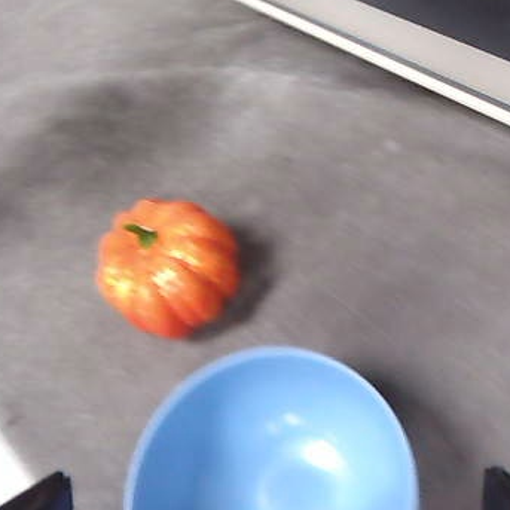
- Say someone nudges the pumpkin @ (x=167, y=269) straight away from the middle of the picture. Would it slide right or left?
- Left
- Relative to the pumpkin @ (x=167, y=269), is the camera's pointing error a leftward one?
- No
